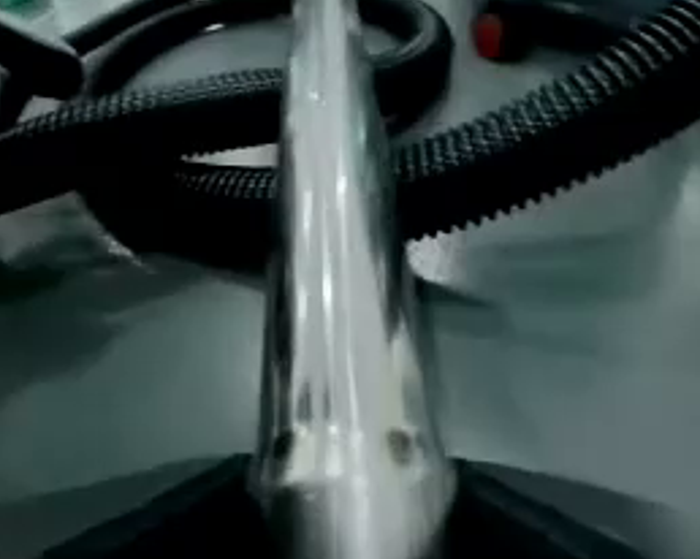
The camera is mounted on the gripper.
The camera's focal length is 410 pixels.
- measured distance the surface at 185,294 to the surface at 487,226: 0.154 metres
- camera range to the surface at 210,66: 0.334 metres
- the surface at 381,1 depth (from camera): 0.349 metres
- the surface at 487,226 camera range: 0.201 metres
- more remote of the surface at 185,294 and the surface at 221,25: the surface at 221,25
